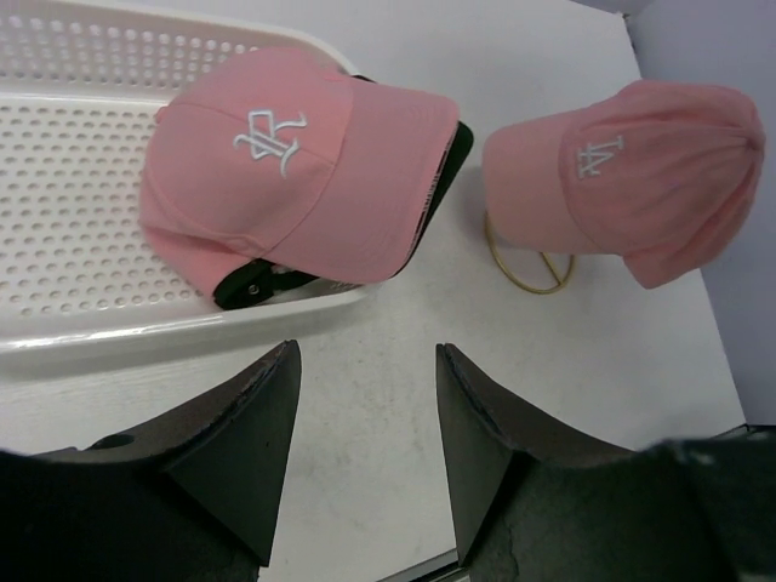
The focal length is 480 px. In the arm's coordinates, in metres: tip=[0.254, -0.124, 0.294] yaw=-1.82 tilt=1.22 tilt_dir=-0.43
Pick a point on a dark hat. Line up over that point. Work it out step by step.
Dark hat: at (249, 290)
Where the gripper would land: (227, 404)
Error right in the picture: about 0.004 m
Error up in the picture: about 0.092 m
Picture right, in the arm's axes = (cos(yaw), sin(yaw)) = (cos(-1.82), sin(-1.82)) = (-0.247, -0.969)
Picture up, in the arm's axes = (-sin(yaw), cos(yaw)) = (0.969, -0.247)
Move = error right * picture right + error up * picture up = 0.004 * (-0.247, -0.969) + 0.092 * (0.969, -0.247) = (0.088, -0.027) m
Target = tip + move = (0.254, -0.124) + (0.088, -0.027) = (0.342, -0.151) m
Distance to move = sqrt(0.088^2 + (-0.027)^2) = 0.092 m
Lined up already (within 0.02 m)? 0.092 >= 0.02, so no
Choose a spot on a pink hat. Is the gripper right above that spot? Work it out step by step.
Pink hat: at (643, 170)
Where the gripper would land: (227, 404)
Error right in the picture: about 0.281 m
Error up in the picture: about 0.191 m
Picture right, in the arm's axes = (cos(yaw), sin(yaw)) = (cos(-1.82), sin(-1.82)) = (-0.247, -0.969)
Picture up, in the arm's axes = (-sin(yaw), cos(yaw)) = (0.969, -0.247)
Move = error right * picture right + error up * picture up = 0.281 * (-0.247, -0.969) + 0.191 * (0.969, -0.247) = (0.116, -0.319) m
Target = tip + move = (0.254, -0.124) + (0.116, -0.319) = (0.370, -0.443) m
Distance to move = sqrt(0.116^2 + (-0.319)^2) = 0.339 m
Lined up (within 0.02 m)? 0.339 >= 0.02, so no
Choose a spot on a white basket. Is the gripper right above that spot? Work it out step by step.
White basket: at (73, 182)
Where the gripper would land: (227, 404)
Error right in the picture: about -0.137 m
Error up in the picture: about 0.163 m
Picture right, in the arm's axes = (cos(yaw), sin(yaw)) = (cos(-1.82), sin(-1.82)) = (-0.247, -0.969)
Picture up, in the arm's axes = (-sin(yaw), cos(yaw)) = (0.969, -0.247)
Move = error right * picture right + error up * picture up = -0.137 * (-0.247, -0.969) + 0.163 * (0.969, -0.247) = (0.192, 0.092) m
Target = tip + move = (0.254, -0.124) + (0.192, 0.092) = (0.446, -0.032) m
Distance to move = sqrt(0.192^2 + 0.092^2) = 0.213 m
Lined up (within 0.02 m)? 0.213 >= 0.02, so no
